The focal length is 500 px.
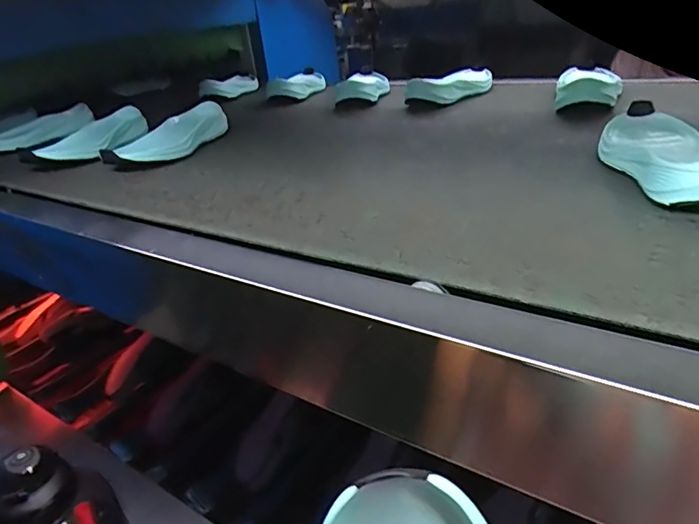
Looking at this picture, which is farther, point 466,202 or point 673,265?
point 466,202

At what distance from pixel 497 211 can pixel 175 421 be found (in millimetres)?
725

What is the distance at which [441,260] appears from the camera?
34.8 centimetres

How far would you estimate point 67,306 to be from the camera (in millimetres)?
1210

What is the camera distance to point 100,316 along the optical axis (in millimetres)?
1143

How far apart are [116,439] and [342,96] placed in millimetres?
732

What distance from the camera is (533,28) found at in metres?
2.148

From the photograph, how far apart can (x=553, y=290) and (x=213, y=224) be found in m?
0.303

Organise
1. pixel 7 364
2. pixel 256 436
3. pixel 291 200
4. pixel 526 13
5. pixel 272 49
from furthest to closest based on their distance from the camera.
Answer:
pixel 526 13
pixel 272 49
pixel 7 364
pixel 256 436
pixel 291 200

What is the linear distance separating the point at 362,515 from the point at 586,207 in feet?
0.992

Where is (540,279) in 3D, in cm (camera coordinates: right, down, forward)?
(11.9, 1.1, 31.0)

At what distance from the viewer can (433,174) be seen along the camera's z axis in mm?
516

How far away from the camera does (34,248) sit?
1.952ft

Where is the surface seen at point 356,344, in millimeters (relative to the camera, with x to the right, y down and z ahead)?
(8, 96, 576)

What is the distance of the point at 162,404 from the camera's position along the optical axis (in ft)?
3.001

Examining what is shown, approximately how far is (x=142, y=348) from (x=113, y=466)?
12.02 inches

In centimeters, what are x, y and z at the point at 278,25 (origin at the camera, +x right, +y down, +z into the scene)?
(-17.7, -58.8, 123.6)

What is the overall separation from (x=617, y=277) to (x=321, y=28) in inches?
47.47

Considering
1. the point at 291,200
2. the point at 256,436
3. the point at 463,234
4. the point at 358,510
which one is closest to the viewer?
the point at 358,510

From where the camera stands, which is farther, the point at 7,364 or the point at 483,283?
the point at 7,364

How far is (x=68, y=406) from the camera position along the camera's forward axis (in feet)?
3.523

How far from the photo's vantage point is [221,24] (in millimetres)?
1135

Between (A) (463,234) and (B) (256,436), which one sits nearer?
(A) (463,234)
